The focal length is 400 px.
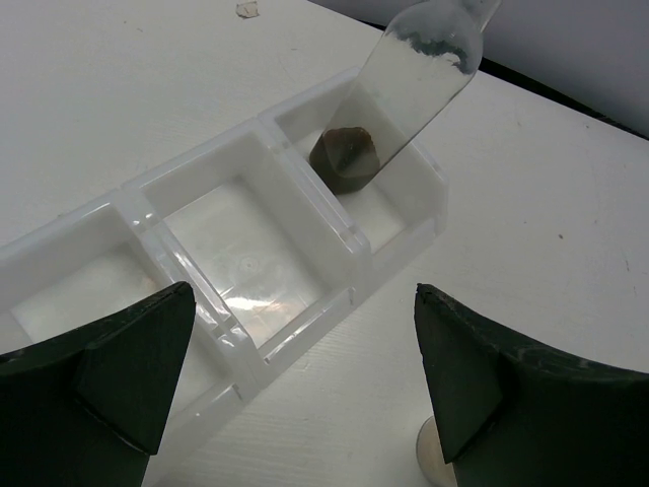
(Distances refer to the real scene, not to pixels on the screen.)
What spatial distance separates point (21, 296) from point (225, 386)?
165mm

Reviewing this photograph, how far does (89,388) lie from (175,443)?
0.222 meters

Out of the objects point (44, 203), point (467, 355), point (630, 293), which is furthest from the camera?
point (630, 293)

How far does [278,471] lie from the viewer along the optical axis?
1.059 feet

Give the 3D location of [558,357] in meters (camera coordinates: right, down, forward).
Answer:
(0.049, 0.022, 0.080)

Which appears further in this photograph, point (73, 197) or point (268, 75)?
point (268, 75)

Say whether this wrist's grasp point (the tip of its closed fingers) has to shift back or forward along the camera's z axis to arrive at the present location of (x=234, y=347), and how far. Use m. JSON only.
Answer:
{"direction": "forward", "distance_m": 0.125}

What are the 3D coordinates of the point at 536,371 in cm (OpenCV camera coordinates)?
(3.8, 2.1, 6.8)

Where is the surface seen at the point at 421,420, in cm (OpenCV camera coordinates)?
(9.9, 16.3, 37.3)

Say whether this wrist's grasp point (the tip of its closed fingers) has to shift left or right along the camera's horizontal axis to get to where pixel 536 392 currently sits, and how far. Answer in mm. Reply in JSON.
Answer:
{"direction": "right", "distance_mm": 42}

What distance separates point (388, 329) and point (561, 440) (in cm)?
33.6

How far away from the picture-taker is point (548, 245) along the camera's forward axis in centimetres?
48.9

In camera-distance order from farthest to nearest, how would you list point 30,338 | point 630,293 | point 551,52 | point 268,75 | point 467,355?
point 551,52 → point 630,293 → point 268,75 → point 30,338 → point 467,355

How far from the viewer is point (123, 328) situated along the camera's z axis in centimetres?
9.8

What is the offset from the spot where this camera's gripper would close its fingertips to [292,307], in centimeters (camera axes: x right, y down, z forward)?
(-1.7, 3.9, 21.7)

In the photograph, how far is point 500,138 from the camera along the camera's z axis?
51.9 cm

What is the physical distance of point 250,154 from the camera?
34.0 centimetres

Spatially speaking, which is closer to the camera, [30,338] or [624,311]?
[30,338]

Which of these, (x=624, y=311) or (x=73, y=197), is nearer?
(x=73, y=197)

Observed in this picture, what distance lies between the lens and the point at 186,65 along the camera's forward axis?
408mm

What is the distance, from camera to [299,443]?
33.4cm

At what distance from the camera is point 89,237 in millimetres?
285

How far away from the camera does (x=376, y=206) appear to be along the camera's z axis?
426mm

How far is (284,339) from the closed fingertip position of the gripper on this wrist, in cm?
17.6

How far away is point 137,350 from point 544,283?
0.484 metres

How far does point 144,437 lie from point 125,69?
0.385 m

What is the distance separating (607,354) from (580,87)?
1.289ft
